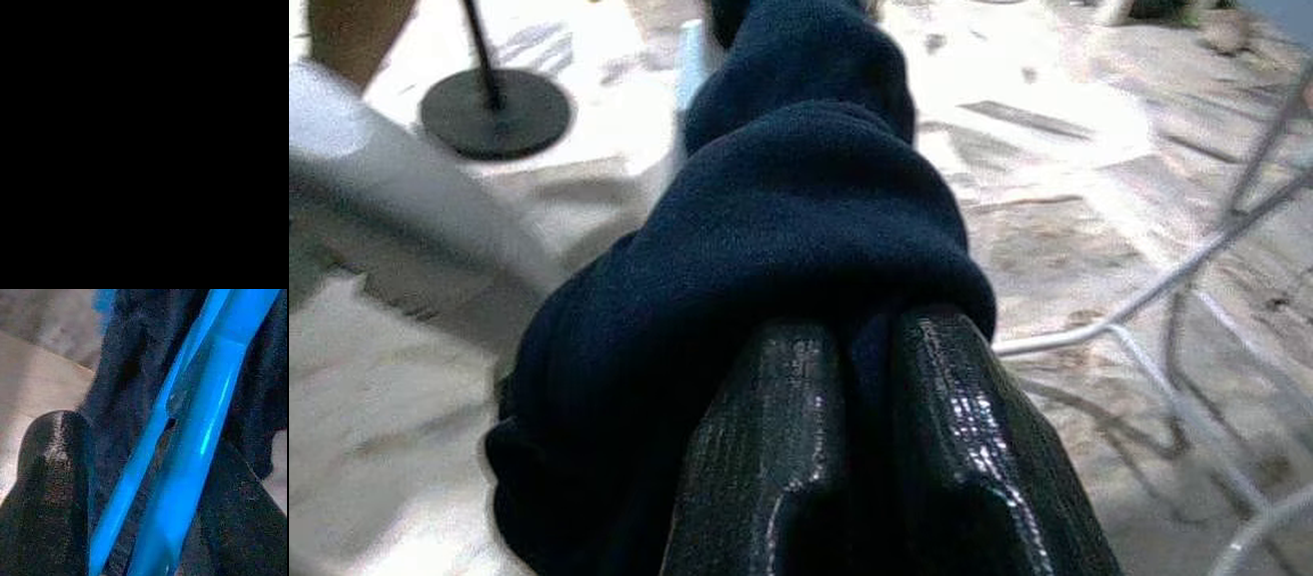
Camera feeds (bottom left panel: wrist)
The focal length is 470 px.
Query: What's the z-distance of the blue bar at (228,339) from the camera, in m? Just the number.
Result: 0.073
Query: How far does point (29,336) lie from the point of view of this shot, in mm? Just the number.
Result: 1186
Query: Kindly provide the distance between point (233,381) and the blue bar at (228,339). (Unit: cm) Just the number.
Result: 0.7
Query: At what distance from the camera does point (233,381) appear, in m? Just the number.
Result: 0.074
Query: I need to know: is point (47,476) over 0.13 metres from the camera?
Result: nope
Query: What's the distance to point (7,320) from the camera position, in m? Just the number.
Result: 1.212
